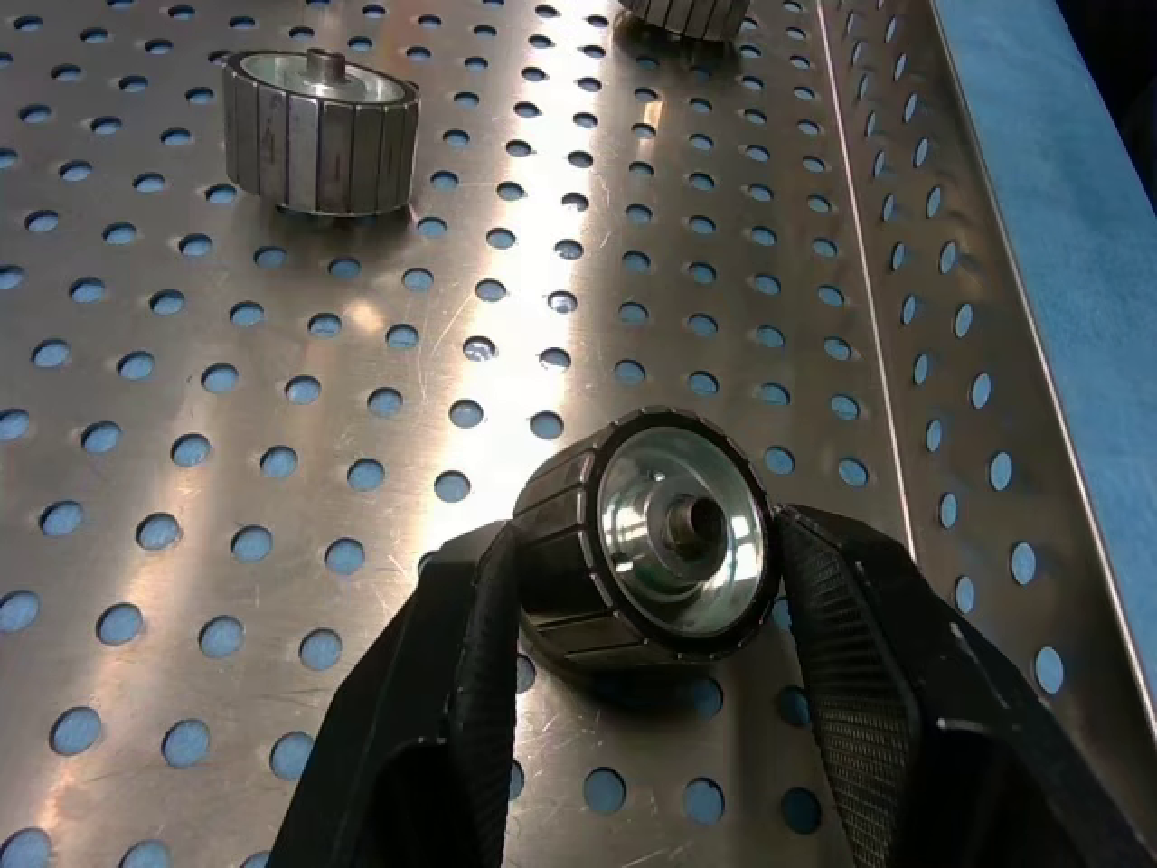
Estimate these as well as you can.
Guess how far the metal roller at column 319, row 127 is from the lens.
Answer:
~13.1 centimeters.
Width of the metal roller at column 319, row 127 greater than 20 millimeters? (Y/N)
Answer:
Y.
